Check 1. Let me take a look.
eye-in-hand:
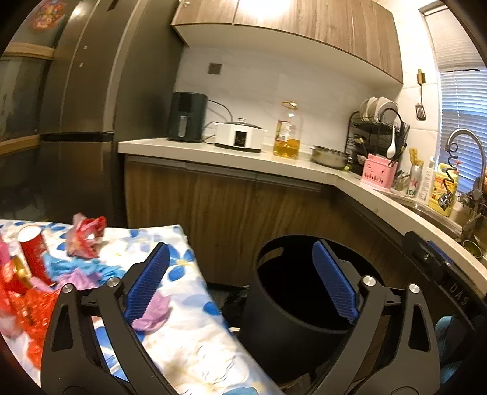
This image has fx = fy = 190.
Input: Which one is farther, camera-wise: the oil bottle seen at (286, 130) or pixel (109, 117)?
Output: the oil bottle seen at (286, 130)
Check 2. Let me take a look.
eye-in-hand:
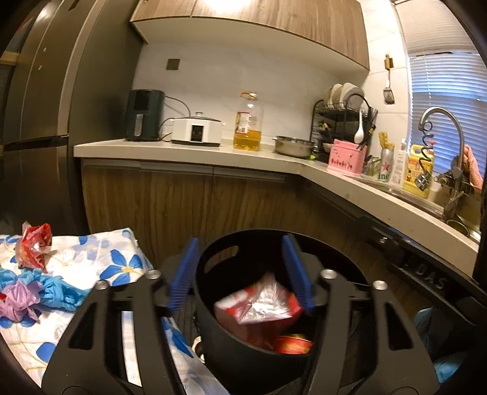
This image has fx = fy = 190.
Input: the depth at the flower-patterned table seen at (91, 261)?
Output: 0.234 meters
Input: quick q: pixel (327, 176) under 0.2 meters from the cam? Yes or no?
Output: no
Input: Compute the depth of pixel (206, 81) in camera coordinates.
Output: 1.043 meters
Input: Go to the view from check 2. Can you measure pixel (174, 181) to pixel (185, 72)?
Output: 0.834 meters
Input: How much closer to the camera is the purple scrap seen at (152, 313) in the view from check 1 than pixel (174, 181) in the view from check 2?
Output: 0.496 meters
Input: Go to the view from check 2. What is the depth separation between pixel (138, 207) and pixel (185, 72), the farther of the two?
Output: 0.327 meters
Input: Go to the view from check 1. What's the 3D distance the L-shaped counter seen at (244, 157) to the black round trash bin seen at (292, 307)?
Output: 0.539 meters
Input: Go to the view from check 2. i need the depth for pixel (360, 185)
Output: 0.392 meters
